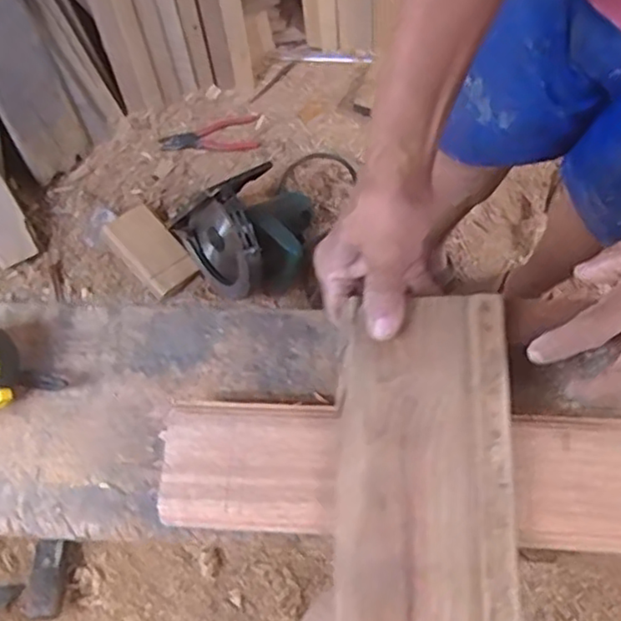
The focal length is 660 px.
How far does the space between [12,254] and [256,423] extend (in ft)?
2.815

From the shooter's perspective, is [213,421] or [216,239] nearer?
[213,421]

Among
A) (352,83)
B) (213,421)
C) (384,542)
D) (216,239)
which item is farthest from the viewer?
(352,83)

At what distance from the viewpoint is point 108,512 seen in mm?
513

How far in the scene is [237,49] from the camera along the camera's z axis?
4.249 feet

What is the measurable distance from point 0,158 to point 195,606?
0.822m

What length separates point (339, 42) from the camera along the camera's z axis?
1.355 metres

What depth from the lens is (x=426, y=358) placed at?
0.467m

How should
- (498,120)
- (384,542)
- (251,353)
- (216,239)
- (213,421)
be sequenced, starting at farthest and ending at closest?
(216,239), (498,120), (251,353), (213,421), (384,542)

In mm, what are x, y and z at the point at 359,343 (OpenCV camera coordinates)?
(35, 23, 472)

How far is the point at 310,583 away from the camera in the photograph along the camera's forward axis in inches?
34.73

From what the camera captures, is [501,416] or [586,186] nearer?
[501,416]

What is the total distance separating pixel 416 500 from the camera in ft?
1.463

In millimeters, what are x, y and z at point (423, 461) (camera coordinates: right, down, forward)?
(78, 102, 452)

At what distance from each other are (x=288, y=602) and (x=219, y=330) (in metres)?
0.491

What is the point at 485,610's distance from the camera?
427mm

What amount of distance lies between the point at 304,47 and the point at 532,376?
108.8 cm

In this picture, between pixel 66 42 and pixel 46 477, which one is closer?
pixel 46 477

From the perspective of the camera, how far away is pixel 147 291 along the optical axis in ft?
3.901

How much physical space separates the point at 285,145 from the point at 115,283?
0.418m

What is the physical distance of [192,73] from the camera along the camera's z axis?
1296 millimetres

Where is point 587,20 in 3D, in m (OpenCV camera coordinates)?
(0.235, -0.246, 0.540)

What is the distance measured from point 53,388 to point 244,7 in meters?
1.027
